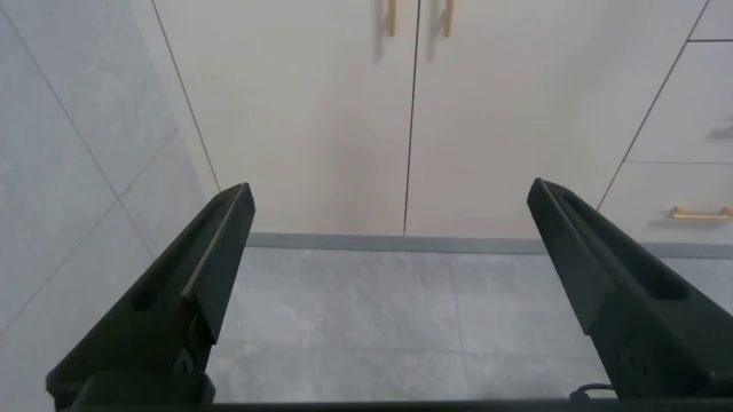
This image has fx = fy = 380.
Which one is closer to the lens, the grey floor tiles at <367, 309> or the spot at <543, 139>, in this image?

the spot at <543, 139>

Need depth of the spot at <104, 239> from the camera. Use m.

0.532 m

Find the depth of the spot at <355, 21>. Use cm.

56.9 cm

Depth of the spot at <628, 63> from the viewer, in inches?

23.2 in

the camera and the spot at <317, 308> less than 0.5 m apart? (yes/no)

no

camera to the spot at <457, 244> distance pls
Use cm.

99.6 cm

